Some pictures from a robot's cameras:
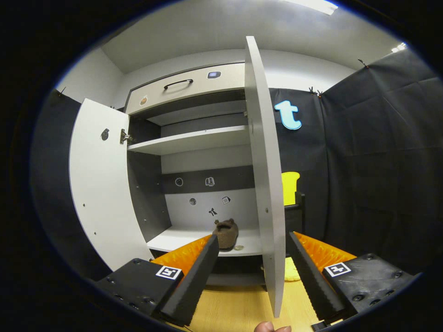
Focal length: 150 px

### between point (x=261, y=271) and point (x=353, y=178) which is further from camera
point (x=353, y=178)

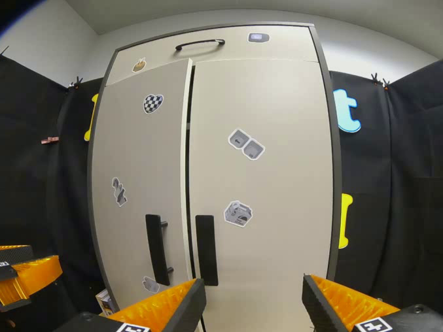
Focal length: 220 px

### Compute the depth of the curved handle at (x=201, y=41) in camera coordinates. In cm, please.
41

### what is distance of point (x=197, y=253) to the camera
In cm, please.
34

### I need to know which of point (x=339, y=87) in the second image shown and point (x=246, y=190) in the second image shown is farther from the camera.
point (x=339, y=87) in the second image shown

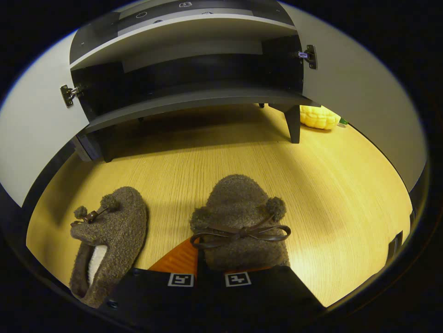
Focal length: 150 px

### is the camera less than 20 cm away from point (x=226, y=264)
yes

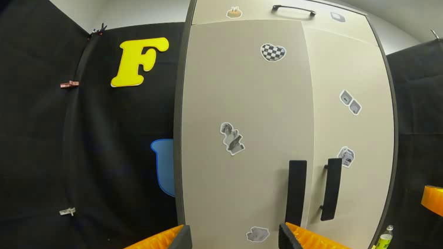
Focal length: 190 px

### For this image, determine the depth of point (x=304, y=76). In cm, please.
31

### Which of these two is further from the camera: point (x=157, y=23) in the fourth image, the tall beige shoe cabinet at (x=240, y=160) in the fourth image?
point (x=157, y=23) in the fourth image

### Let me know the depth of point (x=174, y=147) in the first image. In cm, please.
61

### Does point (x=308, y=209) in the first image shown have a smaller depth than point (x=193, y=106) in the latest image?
no

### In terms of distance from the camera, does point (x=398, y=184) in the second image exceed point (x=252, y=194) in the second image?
yes

